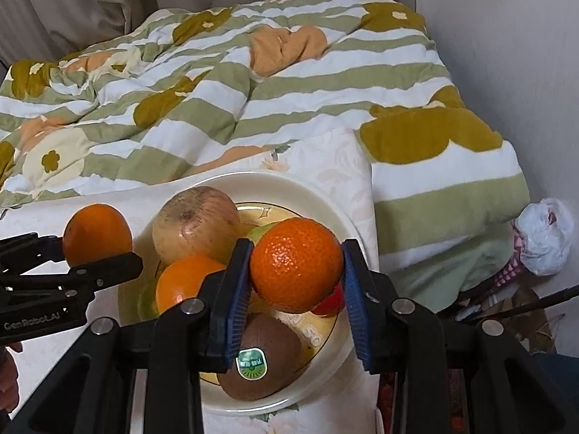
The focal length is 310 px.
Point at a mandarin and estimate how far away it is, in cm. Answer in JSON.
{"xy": [298, 259], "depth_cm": 9.7}
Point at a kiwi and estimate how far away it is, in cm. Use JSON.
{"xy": [267, 358], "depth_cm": 15.8}
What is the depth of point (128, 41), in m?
0.993
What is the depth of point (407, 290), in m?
0.472
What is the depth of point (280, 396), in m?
0.154
